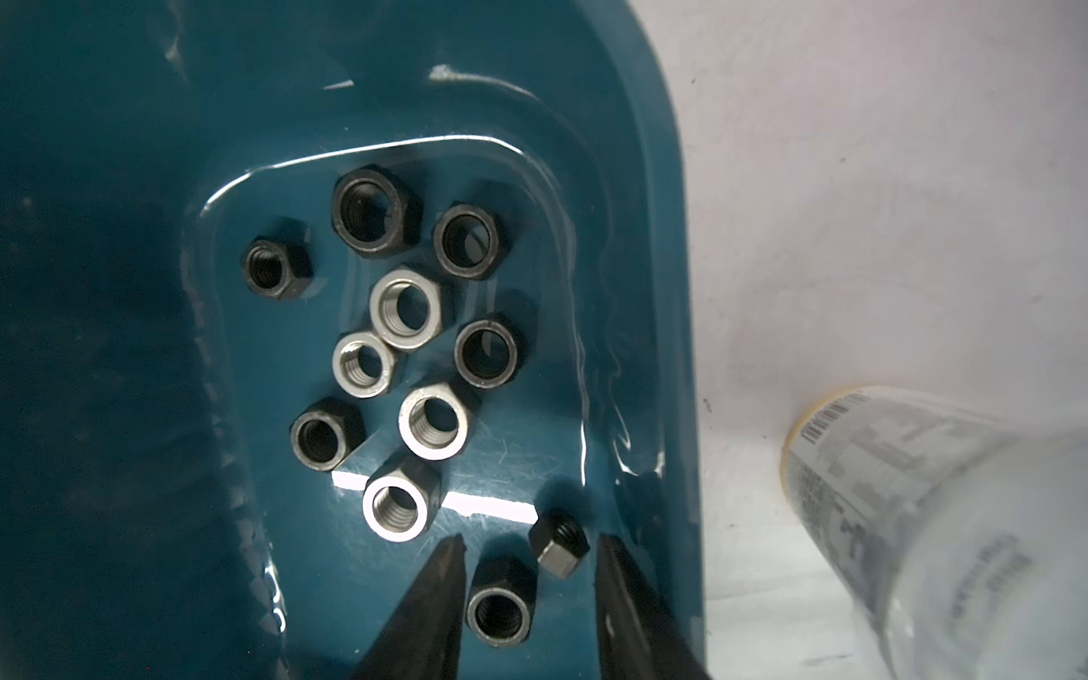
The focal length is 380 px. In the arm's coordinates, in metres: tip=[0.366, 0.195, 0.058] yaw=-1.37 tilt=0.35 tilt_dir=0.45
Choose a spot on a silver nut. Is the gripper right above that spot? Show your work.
Silver nut: pixel (398, 334)
Going straight down, the gripper lands at: (547, 480)
Gap right in the image ~ -0.048 m
Gap up in the image ~ 0.049 m
Image right, in the arm's axes = (cos(yaw), sin(yaw)) = (cos(-1.37), sin(-1.37)) = (0.199, -0.980)
Image up, in the arm's axes = (-sin(yaw), cos(yaw)) = (0.980, 0.199)
Move = gap right * image right + gap up * image up = -0.048 * (0.199, -0.980) + 0.049 * (0.980, 0.199) = (0.038, 0.057) m
New position = tip + move = (0.366, 0.195) + (0.038, 0.057) = (0.404, 0.252) m
Distance to move = sqrt(0.038**2 + 0.057**2) = 0.069 m
Lined up (within 0.02 m)? 0.069 >= 0.02, so no
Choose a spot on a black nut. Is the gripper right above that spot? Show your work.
Black nut: pixel (375, 206)
Going straight down, the gripper lands at: (547, 480)
Gap right in the image ~ -0.055 m
Gap up in the image ~ 0.086 m
Image right, in the arm's axes = (cos(yaw), sin(yaw)) = (cos(-1.37), sin(-1.37)) = (0.199, -0.980)
Image up, in the arm's axes = (-sin(yaw), cos(yaw)) = (0.980, 0.199)
Move = gap right * image right + gap up * image up = -0.055 * (0.199, -0.980) + 0.086 * (0.980, 0.199) = (0.073, 0.071) m
New position = tip + move = (0.366, 0.195) + (0.073, 0.071) = (0.439, 0.266) m
Distance to move = sqrt(0.073**2 + 0.071**2) = 0.102 m
Lined up (within 0.02 m)? 0.102 >= 0.02, so no
